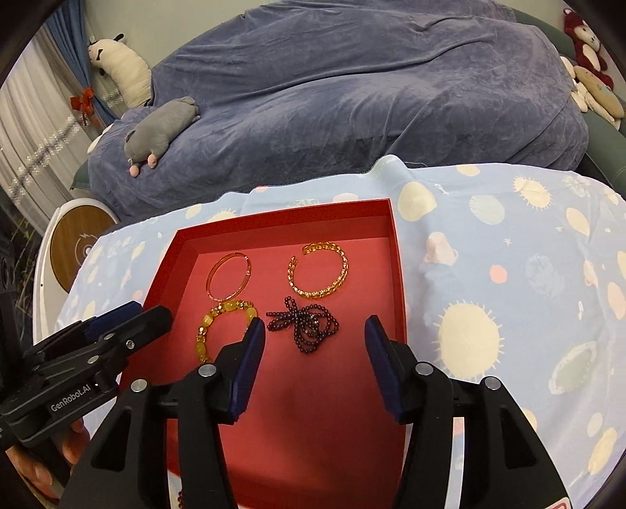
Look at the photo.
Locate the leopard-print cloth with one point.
I can't find the leopard-print cloth in this picture.

In this picture, how far from the camera is the dark beads? Use cm.
19.7 cm from the camera.

